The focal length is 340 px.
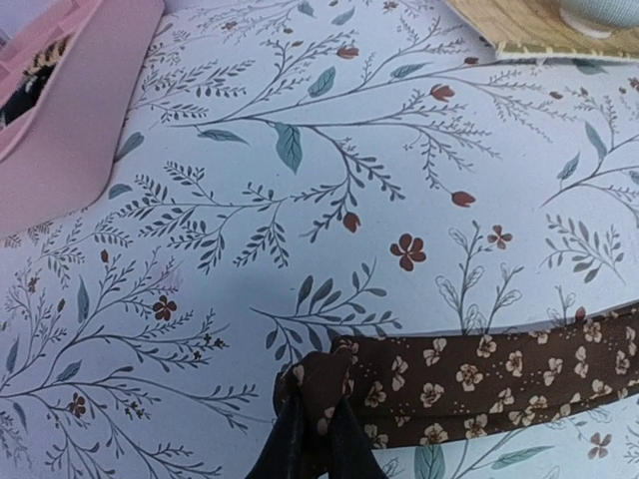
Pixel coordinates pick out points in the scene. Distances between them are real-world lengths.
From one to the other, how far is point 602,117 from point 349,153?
172 mm

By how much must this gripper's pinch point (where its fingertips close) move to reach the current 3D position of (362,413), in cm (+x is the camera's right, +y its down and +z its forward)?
(1.8, 2.0, 3.0)

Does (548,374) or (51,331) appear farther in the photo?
(51,331)

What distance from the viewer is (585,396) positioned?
105mm

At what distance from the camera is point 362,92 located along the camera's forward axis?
0.645 feet

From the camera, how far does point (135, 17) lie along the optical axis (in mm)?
247

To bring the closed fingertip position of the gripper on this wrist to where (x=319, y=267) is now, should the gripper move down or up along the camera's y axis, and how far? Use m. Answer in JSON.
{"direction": "up", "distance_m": 0.036}

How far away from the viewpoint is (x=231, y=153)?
198mm

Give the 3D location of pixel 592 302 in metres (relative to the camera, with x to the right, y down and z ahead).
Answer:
(0.132, 0.033, 0.123)

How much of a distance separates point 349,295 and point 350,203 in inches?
1.84

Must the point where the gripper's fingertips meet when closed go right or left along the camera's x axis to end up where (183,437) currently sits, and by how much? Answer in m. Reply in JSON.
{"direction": "left", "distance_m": 0.065}

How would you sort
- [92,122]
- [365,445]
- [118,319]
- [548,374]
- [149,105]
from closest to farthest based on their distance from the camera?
1. [365,445]
2. [548,374]
3. [118,319]
4. [92,122]
5. [149,105]

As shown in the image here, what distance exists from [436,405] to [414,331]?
1.33 inches

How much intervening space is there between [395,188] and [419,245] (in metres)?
0.03

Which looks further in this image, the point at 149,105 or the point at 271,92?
the point at 149,105

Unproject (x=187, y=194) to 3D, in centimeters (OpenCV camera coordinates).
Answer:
(-7.7, -2.4, 19.2)

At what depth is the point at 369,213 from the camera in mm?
165

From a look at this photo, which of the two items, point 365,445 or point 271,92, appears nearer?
point 365,445

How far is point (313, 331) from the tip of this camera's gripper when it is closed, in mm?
55

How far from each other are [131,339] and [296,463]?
14.1 cm

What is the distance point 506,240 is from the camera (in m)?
0.14

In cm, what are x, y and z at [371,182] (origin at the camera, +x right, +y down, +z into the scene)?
(2.8, -2.7, 17.1)

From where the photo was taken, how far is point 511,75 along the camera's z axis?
18.3 centimetres

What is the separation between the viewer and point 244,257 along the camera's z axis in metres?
0.17

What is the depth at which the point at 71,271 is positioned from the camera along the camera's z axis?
0.19 metres

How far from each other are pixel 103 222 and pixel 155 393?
0.12m

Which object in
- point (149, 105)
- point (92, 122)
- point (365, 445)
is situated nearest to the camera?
point (365, 445)
